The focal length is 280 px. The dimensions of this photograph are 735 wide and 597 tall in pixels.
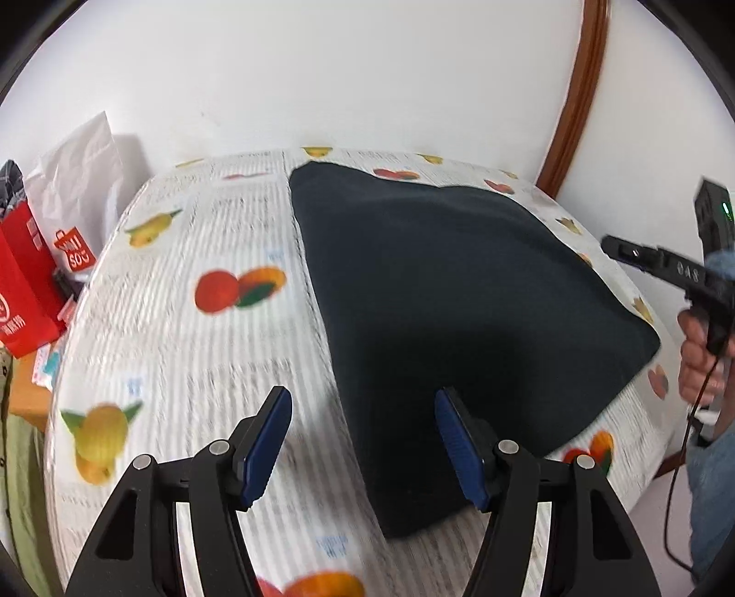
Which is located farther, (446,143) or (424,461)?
(446,143)

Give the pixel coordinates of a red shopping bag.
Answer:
[22, 294]

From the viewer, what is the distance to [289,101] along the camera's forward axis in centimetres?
38.7

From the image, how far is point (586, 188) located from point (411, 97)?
0.538 m

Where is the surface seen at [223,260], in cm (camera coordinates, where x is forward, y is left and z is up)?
(24.4, 13.6, 5.6)

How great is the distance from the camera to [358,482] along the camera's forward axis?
0.468ft

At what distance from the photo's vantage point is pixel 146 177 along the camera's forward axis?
38.2 cm

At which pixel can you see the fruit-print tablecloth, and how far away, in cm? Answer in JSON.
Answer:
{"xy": [192, 349], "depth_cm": 18.0}

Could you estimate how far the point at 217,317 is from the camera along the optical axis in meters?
0.202

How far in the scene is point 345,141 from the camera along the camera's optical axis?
18.92 inches

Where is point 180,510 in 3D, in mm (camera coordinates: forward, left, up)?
(110, 107, -111)

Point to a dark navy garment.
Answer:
(450, 294)

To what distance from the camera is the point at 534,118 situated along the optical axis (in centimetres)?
49.9

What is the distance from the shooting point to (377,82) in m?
0.396

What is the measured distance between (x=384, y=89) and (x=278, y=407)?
0.571 m

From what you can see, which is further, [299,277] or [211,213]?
[211,213]

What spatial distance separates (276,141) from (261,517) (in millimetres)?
557

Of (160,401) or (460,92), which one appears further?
(460,92)

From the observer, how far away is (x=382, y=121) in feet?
1.524

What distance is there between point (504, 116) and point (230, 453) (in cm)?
77.6

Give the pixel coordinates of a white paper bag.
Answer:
(77, 184)
